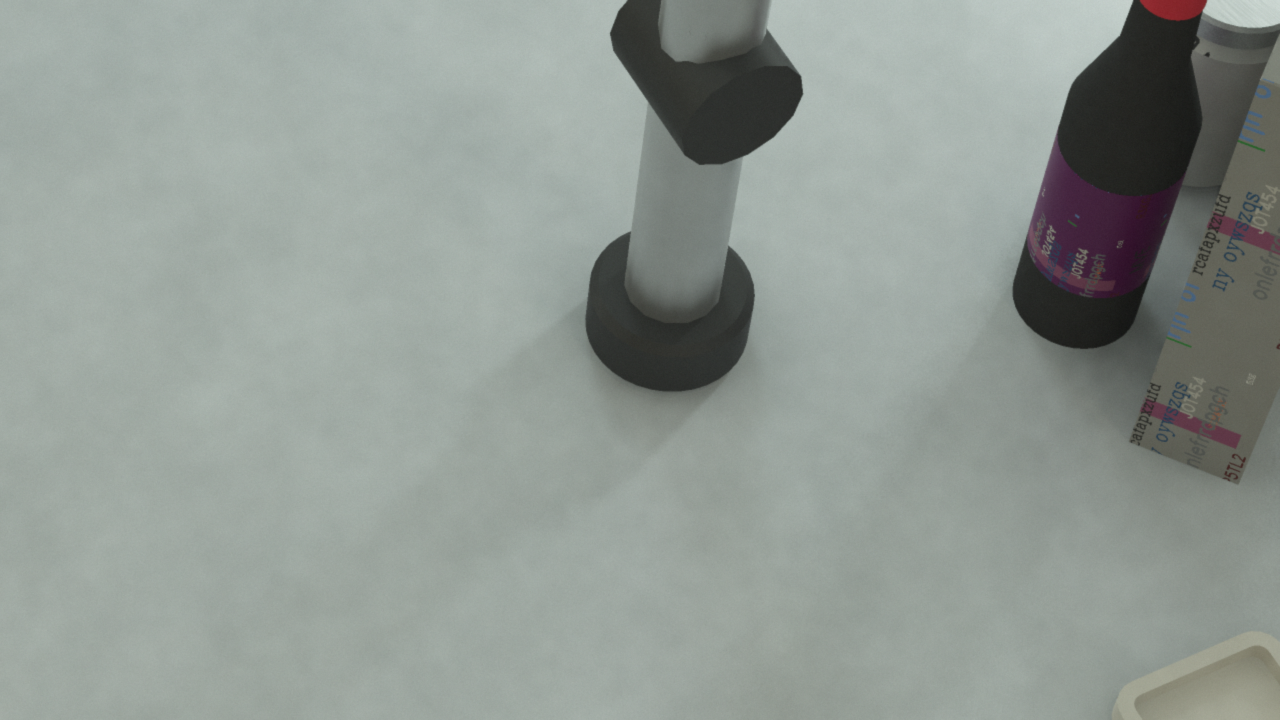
The estimated depth of point (x=420, y=583) from the camera is one hundred forty-two centimetres.
Point (x=1201, y=429) lies at roughly one hundred forty-six centimetres from the camera.
Point (x=1212, y=193) sits one hundred fifty-eight centimetres from the camera.
Point (x=847, y=101) has a depth from the camera of one hundred sixty centimetres.
A string stretched from point (x=1201, y=429) to point (x=847, y=101) would measure twenty-six centimetres.
From the viewpoint of this photo, point (x=1054, y=262) is one hundred forty-eight centimetres away.
